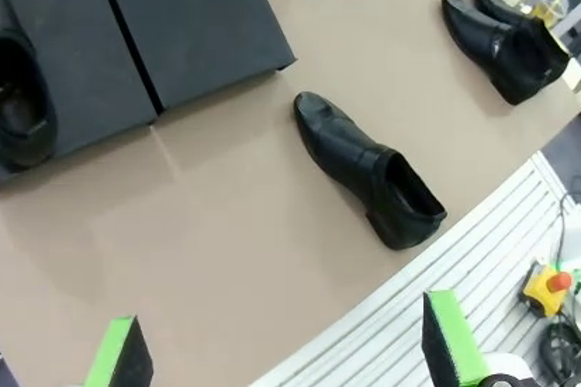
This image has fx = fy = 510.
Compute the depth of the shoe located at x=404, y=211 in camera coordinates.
The camera is 643 mm from the shoe located at x=404, y=211.
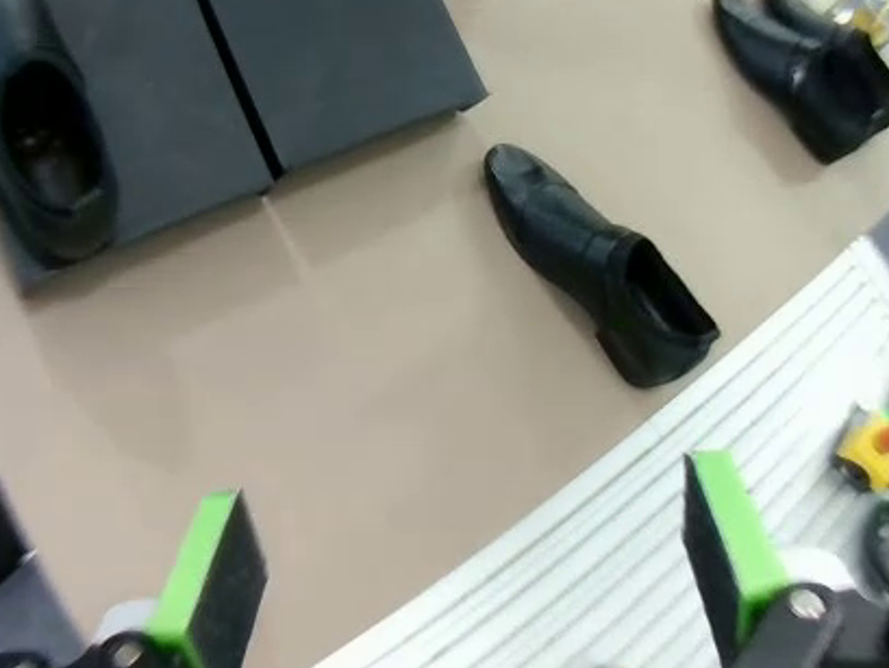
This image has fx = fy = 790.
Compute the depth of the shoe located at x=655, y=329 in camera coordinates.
The camera is 645 mm from the shoe located at x=655, y=329.
